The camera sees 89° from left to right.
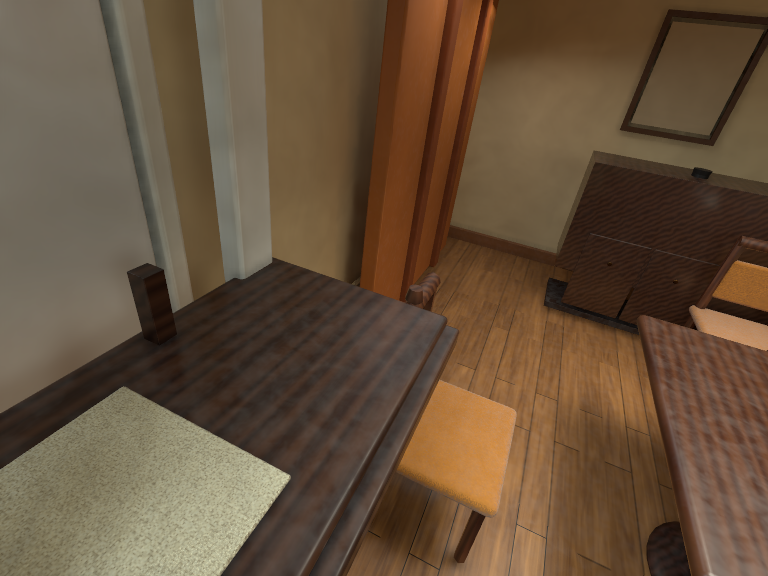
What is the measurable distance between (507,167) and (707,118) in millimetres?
1572

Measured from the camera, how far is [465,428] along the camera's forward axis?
1.58 metres

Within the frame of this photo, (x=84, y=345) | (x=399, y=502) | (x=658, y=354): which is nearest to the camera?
(x=84, y=345)

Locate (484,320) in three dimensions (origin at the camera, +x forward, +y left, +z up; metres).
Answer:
(3.078, -0.793, -0.256)

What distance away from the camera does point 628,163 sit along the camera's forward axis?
9.153 ft

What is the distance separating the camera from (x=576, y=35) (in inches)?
127.79

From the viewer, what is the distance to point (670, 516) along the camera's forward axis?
185.6cm

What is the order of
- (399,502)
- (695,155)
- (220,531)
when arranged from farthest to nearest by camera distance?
(695,155) → (399,502) → (220,531)

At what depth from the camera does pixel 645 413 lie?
241.5cm

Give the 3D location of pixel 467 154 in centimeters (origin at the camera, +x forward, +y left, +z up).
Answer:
(402.1, -86.1, 137.6)

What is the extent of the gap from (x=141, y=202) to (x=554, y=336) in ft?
9.35

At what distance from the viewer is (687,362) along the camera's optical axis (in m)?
1.60

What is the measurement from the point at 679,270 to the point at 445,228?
6.145 feet

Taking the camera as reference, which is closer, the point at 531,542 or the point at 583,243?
the point at 531,542

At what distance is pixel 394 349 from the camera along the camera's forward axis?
98.2 cm

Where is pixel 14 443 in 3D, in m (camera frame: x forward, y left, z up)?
(0.661, 0.626, -0.264)

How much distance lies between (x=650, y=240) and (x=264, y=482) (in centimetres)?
304.9

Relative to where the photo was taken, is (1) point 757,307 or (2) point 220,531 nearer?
(2) point 220,531

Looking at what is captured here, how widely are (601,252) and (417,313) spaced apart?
2384 mm

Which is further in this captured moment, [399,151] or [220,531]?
[399,151]

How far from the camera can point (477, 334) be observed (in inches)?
114.57

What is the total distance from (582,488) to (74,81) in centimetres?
241.8

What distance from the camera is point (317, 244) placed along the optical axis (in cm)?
210.2
